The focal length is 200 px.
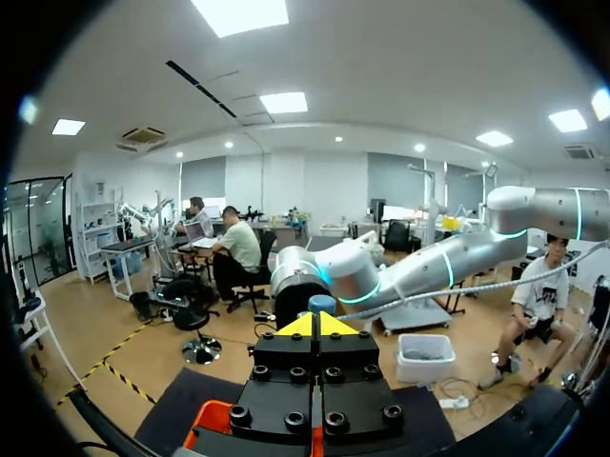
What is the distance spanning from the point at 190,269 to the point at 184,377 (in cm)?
235.0

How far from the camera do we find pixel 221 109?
230.3 centimetres

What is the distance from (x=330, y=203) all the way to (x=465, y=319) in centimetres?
393.5

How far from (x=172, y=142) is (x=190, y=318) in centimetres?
371.2

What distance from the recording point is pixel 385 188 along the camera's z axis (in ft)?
16.072

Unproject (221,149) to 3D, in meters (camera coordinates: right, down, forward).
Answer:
(-2.262, -2.140, 4.238)

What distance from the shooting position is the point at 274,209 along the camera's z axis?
4837 mm

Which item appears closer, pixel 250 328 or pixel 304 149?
pixel 250 328

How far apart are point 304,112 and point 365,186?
2655 mm

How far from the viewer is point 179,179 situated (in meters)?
4.996

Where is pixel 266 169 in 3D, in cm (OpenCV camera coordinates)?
(-122.0, -172.3, 485.8)

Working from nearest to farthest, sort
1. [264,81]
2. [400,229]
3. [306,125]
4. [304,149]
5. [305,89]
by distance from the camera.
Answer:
[264,81] → [305,89] → [306,125] → [400,229] → [304,149]

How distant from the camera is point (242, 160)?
15.832 feet

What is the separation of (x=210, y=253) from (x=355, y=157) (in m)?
4.194

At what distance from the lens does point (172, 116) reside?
2081 millimetres

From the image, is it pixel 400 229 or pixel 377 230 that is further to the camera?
pixel 377 230

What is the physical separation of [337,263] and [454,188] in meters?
6.126

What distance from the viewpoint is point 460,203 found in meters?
4.787

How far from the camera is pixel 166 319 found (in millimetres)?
1648

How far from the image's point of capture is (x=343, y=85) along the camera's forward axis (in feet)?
6.204

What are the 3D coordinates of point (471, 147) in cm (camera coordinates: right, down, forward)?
(327.9, -189.3, 295.8)

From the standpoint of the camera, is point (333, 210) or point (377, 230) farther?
point (333, 210)

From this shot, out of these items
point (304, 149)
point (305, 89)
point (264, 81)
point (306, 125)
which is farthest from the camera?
point (304, 149)
